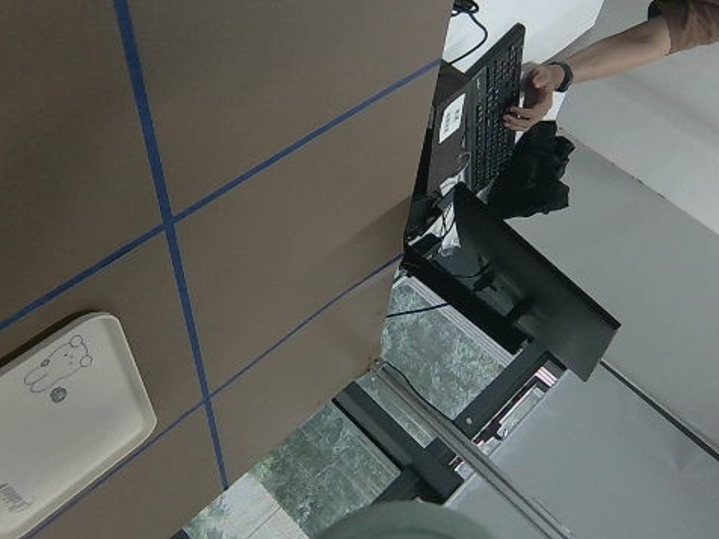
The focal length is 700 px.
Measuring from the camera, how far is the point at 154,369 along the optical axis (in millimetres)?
829

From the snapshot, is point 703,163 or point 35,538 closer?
point 35,538

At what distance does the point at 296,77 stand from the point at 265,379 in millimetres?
567

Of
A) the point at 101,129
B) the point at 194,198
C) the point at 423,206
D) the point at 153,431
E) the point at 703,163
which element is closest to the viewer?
the point at 101,129

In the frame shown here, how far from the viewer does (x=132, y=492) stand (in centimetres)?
101.3

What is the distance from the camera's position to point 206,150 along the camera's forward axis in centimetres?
63.7

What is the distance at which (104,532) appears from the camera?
3.391ft

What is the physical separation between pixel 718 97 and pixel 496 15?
172.4 cm

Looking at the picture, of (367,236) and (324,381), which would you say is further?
(324,381)

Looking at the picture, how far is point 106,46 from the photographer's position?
0.484 m

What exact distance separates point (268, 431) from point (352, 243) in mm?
440

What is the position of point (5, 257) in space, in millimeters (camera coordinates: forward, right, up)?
(545, -276, 10)

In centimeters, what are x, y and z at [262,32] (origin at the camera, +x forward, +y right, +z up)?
(58.8, -8.3, 20.2)

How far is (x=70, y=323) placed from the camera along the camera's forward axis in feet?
2.144

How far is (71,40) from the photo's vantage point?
46.1cm

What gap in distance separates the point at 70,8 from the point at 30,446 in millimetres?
488

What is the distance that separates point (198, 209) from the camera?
27.01 inches

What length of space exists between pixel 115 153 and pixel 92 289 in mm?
153

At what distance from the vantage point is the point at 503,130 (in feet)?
4.603

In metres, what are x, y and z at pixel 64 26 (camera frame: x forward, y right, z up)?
(0.450, -0.192, 0.159)

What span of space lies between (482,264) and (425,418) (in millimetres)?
363

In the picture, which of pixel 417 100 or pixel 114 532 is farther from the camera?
pixel 114 532

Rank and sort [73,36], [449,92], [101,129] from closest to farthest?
[73,36] → [101,129] → [449,92]
